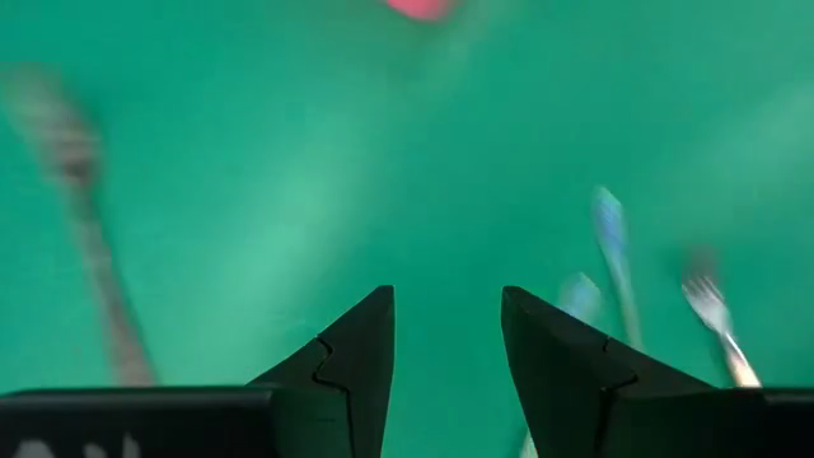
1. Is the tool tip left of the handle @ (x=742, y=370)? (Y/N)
Y
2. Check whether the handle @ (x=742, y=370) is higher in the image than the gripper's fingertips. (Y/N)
N
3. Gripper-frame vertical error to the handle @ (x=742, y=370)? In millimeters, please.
down by 135 mm
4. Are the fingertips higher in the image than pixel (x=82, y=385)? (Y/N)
Y
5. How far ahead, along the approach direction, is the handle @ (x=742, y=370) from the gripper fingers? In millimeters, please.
143 mm
